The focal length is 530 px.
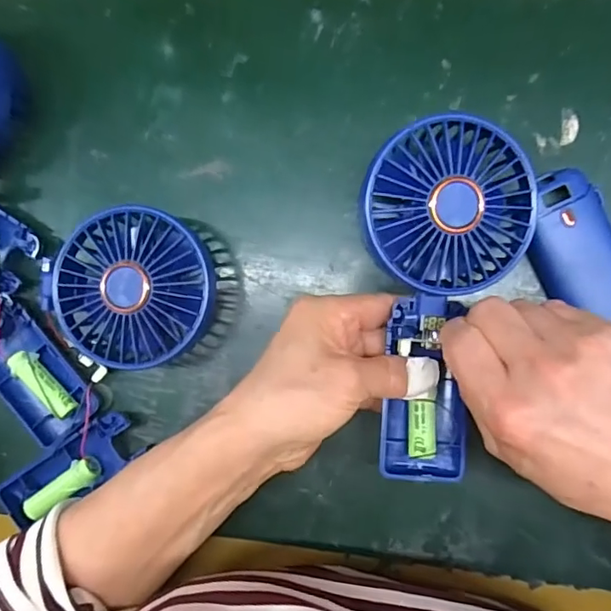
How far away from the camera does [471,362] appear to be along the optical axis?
0.760ft

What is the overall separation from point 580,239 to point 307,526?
0.222 metres

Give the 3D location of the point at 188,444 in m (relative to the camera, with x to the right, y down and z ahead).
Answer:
(-0.055, 0.065, 0.246)

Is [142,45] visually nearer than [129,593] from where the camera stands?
No

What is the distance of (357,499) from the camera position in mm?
308

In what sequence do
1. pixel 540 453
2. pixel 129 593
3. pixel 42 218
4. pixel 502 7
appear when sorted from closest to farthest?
1. pixel 540 453
2. pixel 129 593
3. pixel 502 7
4. pixel 42 218

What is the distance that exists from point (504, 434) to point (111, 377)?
0.229 m

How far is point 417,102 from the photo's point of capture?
303 mm

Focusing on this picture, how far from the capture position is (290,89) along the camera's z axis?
31.1 centimetres

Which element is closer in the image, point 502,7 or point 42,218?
point 502,7

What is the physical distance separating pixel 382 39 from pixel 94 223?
193mm

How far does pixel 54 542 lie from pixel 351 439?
163 mm

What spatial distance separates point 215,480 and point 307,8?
0.265 metres

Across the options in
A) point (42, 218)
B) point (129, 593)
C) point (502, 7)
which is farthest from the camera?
point (42, 218)

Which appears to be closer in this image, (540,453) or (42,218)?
(540,453)

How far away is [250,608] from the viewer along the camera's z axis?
218mm

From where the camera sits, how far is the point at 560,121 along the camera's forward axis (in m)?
0.296

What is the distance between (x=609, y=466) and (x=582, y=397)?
0.099 ft

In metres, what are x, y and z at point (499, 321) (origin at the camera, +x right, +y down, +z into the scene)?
(0.088, 0.007, 0.239)

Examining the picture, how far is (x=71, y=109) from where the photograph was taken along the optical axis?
1.080 ft

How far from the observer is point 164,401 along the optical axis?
318mm

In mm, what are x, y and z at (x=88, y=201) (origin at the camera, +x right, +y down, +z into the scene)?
(-136, -65, 330)

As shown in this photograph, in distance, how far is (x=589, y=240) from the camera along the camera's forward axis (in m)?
0.281
